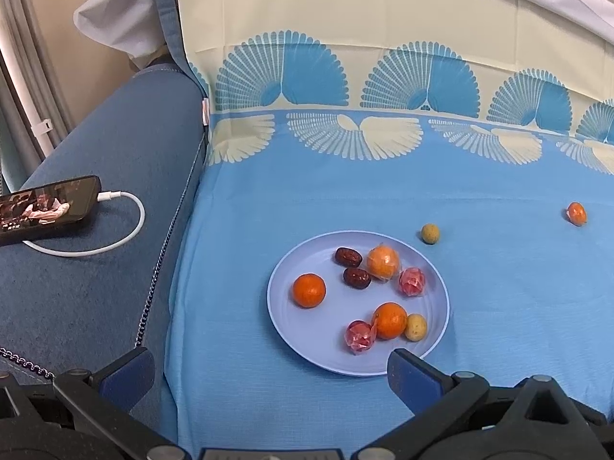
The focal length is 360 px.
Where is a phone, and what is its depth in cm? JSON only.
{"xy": [55, 209], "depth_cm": 28.0}
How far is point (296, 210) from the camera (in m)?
0.51
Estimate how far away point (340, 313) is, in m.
0.38
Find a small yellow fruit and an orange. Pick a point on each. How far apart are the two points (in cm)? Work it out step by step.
Small yellow fruit: pixel (416, 330), depth ≈ 33.2 cm
Orange: pixel (308, 289), depth ≈ 37.6 cm
Difference in the image plane ≈ 11.2 cm
Depth difference = 37.6 − 33.2 = 4.4 cm
Total distance = √(difference in the image plane² + depth difference²) = √(11.2² + 4.4²) = 12.0 cm
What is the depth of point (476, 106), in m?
0.63
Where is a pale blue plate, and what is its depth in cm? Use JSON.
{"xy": [314, 333], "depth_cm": 36.2}
